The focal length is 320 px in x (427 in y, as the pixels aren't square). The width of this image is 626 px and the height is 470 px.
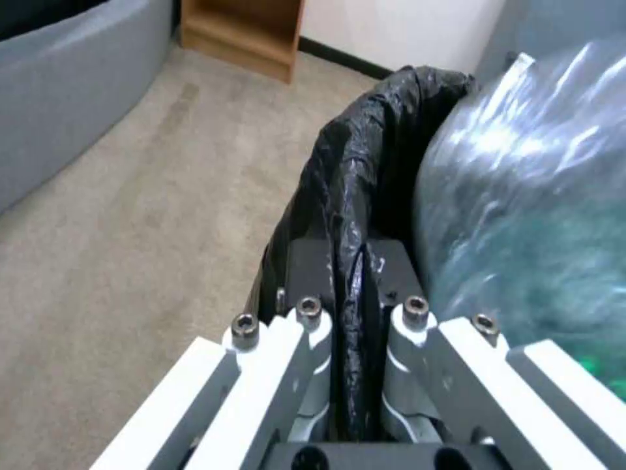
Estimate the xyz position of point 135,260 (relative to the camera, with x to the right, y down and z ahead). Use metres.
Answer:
(-0.315, 0.034, 0.556)

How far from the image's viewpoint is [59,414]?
1.290ft

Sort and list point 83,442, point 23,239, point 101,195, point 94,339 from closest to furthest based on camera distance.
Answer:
point 83,442
point 94,339
point 23,239
point 101,195

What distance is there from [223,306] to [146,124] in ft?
1.527

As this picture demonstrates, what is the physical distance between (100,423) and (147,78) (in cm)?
70.2

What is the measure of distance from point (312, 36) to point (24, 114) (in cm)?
111.7

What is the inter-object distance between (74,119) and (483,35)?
1528mm

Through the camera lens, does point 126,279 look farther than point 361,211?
Yes

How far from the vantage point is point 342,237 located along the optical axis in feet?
0.380

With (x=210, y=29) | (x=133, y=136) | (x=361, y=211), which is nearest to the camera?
(x=361, y=211)

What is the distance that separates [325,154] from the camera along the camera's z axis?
138 millimetres

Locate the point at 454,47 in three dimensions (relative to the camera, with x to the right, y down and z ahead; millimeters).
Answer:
(628, -628, 1424)

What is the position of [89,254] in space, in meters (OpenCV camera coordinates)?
(-0.383, 0.026, 0.536)

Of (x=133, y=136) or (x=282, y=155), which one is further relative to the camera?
(x=282, y=155)

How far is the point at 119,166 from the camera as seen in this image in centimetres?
68.0

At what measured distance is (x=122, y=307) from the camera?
0.498 meters

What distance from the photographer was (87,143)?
674 millimetres

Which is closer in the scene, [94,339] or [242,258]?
[94,339]

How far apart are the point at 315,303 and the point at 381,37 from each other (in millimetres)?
1505

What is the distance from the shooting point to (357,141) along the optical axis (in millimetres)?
134

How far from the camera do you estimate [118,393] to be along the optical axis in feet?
1.399

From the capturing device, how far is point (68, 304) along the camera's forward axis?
0.475 metres

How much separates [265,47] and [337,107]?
303 millimetres
